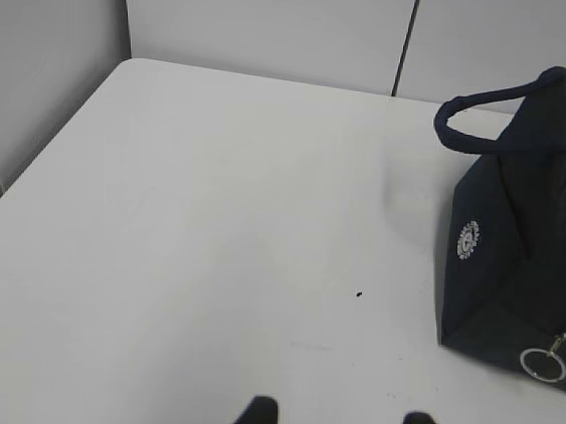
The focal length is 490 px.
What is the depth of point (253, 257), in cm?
41.2
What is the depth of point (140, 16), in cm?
59.4
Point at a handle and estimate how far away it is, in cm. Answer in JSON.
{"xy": [458, 142], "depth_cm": 36.8}
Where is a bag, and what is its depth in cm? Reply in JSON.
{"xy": [544, 272], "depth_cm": 30.6}
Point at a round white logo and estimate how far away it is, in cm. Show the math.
Position in the image: (469, 235)
Endpoints: (459, 257), (477, 222)
Size in pixels = sqrt((477 - 459)^2 + (257 - 222)^2) = 39 px
Real size ≈ 3.2 cm
Depth = focal length * real size / size in pixels = 490 * 3.2 / 39 = 40.2 cm
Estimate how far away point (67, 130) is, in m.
0.49
